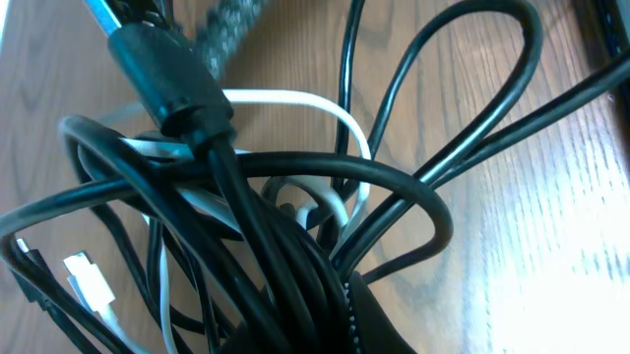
(1) Would the surface at (476, 143) be farther from the viewpoint than the surface at (4, 144)? Answer yes or no.
Solution: no
(2) Need depth of the surface at (580, 284) from the camera. [mm]
Solution: 228 mm
(3) What's the range from the camera to the surface at (262, 43) in mm?
Solution: 348 mm
(4) What depth would a depth sensor at the camera report for the surface at (42, 160) in mm?
Solution: 406 mm
(5) Tell me which of the surface at (431, 206) and the surface at (80, 268) sits nearer to the lens.
Solution: the surface at (431, 206)
